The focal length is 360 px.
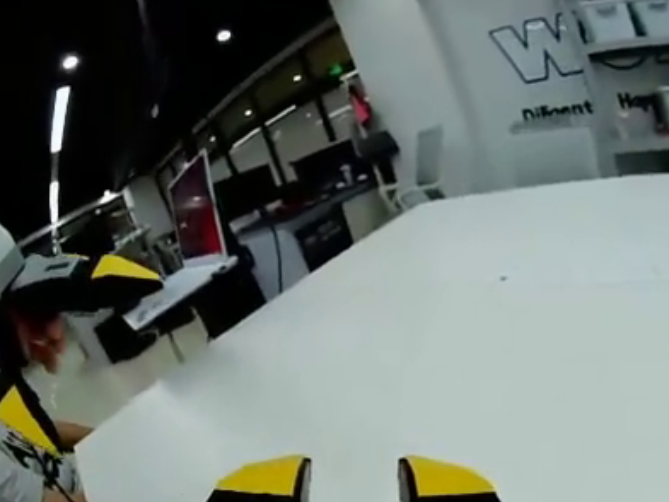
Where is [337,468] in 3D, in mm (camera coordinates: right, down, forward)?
(0, 185, 268)

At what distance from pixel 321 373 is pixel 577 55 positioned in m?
2.476

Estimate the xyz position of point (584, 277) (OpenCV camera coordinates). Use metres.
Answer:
(0.331, 0.029, 0.395)

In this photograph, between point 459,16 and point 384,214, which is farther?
point 384,214

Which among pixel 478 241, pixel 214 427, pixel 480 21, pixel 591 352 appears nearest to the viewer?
pixel 591 352

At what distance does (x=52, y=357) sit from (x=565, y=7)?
7.198ft

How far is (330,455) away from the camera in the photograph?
0.286m

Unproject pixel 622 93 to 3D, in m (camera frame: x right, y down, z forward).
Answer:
(1.831, -1.090, 1.622)

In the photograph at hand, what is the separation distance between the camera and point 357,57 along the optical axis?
2381mm

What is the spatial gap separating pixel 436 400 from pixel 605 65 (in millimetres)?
2506

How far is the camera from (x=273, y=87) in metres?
3.862

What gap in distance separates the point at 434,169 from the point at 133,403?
1.972m

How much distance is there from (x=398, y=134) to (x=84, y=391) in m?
3.606

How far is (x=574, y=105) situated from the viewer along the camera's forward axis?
5.996ft

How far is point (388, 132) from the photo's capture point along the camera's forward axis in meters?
2.476

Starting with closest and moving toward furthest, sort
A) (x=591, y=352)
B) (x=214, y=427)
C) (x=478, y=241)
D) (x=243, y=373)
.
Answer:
(x=591, y=352) → (x=214, y=427) → (x=243, y=373) → (x=478, y=241)

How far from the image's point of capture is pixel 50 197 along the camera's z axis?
3945 millimetres

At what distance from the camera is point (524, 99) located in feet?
6.543

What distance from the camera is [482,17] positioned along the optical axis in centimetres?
190.6

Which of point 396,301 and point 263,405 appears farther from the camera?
point 396,301

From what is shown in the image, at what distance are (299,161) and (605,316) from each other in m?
3.376

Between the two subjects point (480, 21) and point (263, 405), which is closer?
point (263, 405)

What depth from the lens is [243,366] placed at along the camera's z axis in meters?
0.521
